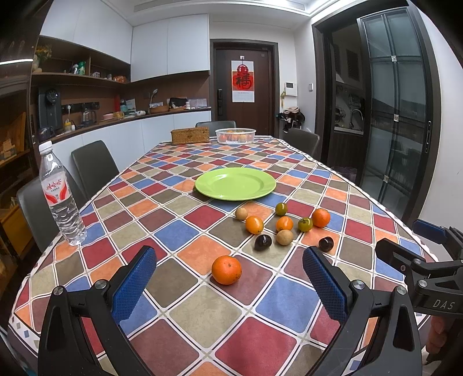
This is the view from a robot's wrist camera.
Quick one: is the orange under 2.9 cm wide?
No.

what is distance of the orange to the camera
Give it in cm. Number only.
21.1

